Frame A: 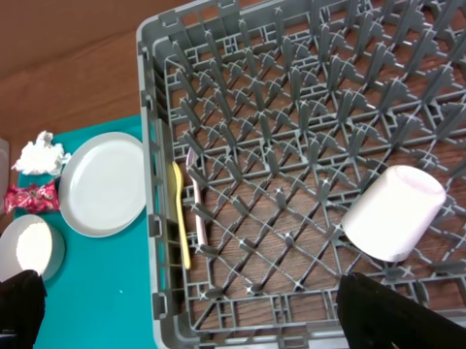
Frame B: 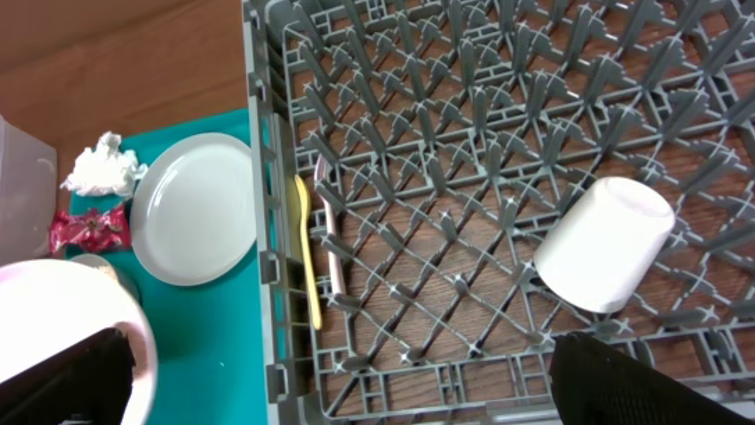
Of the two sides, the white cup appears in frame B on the right.
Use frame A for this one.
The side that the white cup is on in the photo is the right.
